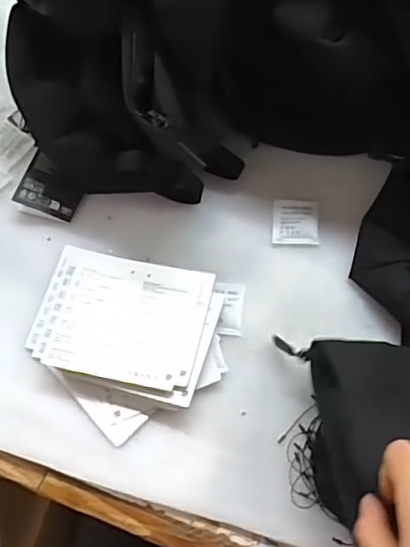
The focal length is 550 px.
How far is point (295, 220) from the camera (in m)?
0.480
